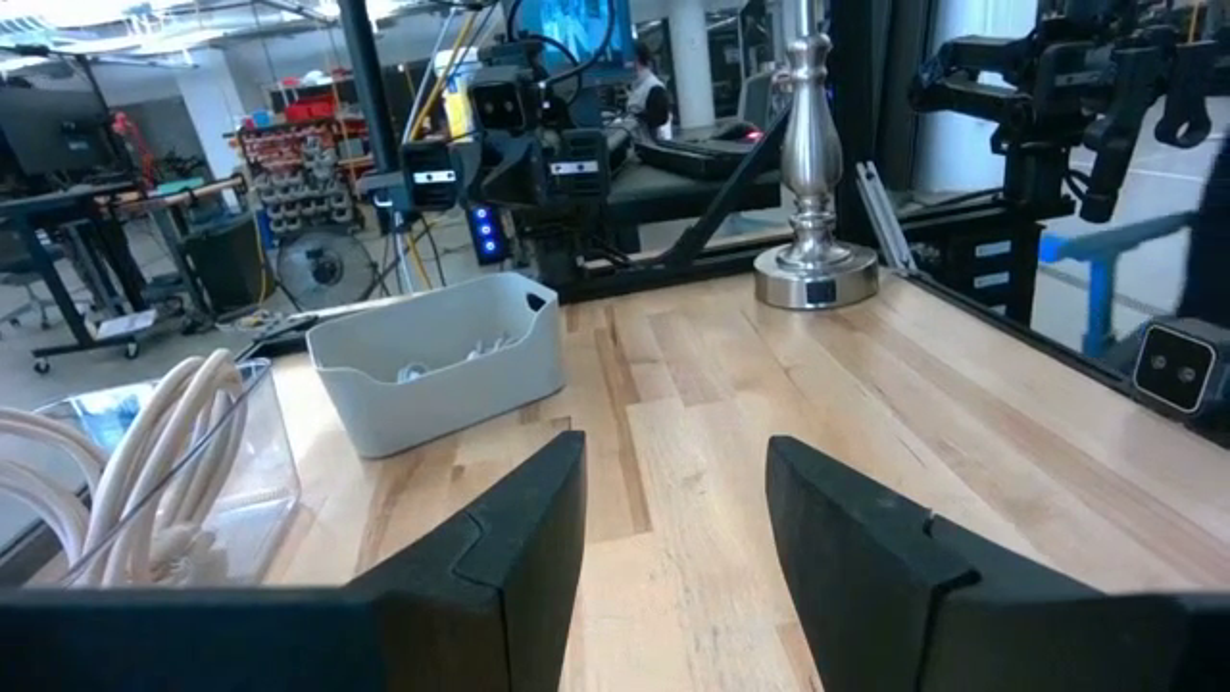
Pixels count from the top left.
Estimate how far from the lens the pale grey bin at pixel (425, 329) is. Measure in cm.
Approx. 47.1 cm.
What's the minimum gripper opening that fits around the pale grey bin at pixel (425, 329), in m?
Approx. 0.146 m.
